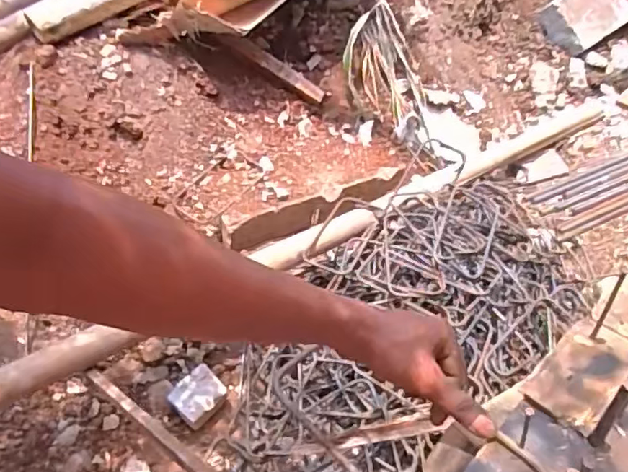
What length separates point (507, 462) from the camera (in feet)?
1.56

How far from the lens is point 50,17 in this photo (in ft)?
4.95

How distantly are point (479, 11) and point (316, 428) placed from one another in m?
1.68

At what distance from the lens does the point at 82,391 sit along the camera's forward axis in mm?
1203

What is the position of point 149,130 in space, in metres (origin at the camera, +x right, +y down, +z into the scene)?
(-0.429, -0.274, 1.509)

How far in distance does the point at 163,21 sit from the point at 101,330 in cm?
87.4

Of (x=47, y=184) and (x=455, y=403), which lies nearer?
(x=47, y=184)

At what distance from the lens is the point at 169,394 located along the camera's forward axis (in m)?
1.22

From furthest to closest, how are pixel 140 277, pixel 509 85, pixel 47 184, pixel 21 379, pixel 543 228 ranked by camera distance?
pixel 509 85
pixel 543 228
pixel 21 379
pixel 140 277
pixel 47 184

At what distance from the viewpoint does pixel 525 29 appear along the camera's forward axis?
7.379 feet

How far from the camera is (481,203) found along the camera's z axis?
1524 millimetres

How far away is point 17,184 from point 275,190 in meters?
1.19

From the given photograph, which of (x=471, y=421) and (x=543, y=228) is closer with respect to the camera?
(x=471, y=421)

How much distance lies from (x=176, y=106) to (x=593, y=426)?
4.328ft

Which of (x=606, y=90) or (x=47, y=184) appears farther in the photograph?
(x=606, y=90)

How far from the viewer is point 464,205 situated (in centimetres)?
150.3

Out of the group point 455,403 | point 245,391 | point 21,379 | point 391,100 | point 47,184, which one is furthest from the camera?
point 391,100

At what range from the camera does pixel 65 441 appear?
3.785ft

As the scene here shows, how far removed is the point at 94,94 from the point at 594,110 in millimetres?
1750

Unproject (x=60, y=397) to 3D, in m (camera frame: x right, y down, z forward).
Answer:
(-0.519, 0.330, 1.181)

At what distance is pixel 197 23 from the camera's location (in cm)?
151.5

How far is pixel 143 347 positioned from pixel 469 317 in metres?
0.71

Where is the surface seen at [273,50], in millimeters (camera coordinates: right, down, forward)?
(-130, -594, 1860)
